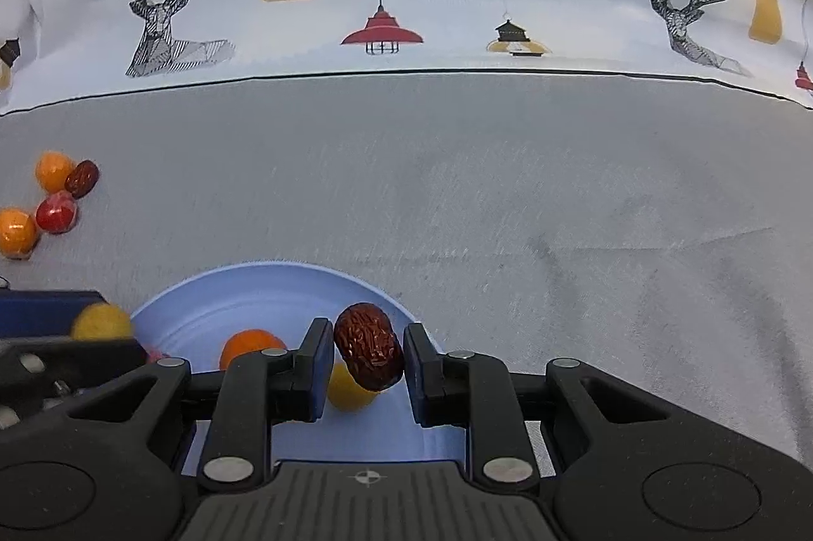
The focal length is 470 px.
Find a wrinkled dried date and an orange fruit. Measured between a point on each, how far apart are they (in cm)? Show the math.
Wrinkled dried date: pixel (368, 346), depth: about 13.1 cm
Orange fruit: pixel (55, 166), depth: about 31.9 cm
Offset in the image plane: about 26.5 cm
Depth offset = 31.9 - 13.1 = 18.8 cm
Total distance = sqrt(offset in the image plane^2 + depth offset^2) = sqrt(26.5^2 + 18.8^2) = 32.5 cm
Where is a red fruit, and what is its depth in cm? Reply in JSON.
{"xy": [58, 212], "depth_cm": 29.4}
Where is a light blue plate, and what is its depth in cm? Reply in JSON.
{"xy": [280, 298], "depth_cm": 25.6}
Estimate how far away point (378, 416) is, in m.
0.219
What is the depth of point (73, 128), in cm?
38.8
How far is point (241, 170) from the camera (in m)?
0.341
